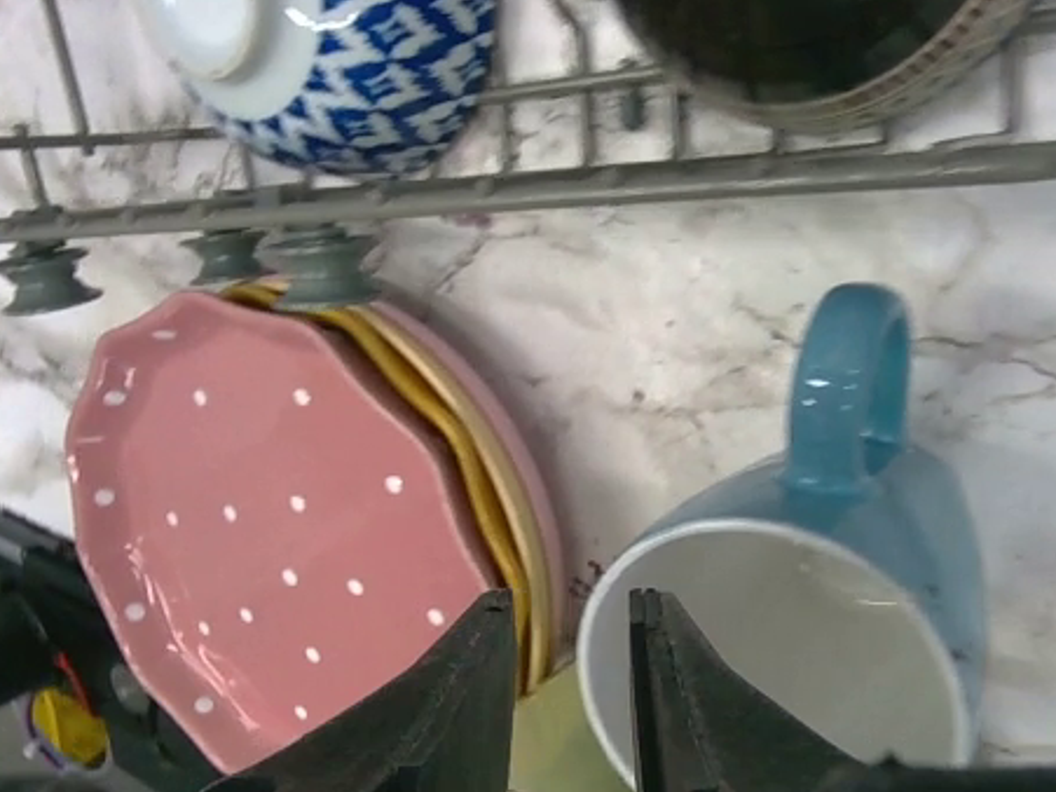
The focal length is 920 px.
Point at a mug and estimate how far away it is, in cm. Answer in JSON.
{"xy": [797, 533], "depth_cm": 16.8}
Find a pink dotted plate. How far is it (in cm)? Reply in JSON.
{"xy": [282, 549], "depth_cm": 33.1}
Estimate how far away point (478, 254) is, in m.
0.305
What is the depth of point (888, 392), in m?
0.221
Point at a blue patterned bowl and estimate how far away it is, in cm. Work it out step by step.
Position in the image: (328, 36)
Edge pixels: (155, 46), (490, 46)
Size in the image = 490 - 155 = 335 px
Actual size ~ 9.3 cm
Distance = focal length * actual size / size in the image = 920 * 9.3 / 335 = 25.5 cm
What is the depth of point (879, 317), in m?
0.173
